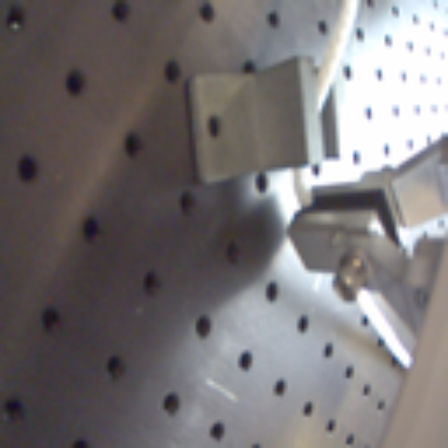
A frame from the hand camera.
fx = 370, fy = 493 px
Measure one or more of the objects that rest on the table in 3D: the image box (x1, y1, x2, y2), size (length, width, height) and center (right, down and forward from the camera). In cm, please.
gray metal bracket: [189, 60, 326, 182]; [3.7, 3.0, 2.9]; [1.1, -2.8, 13.0] cm

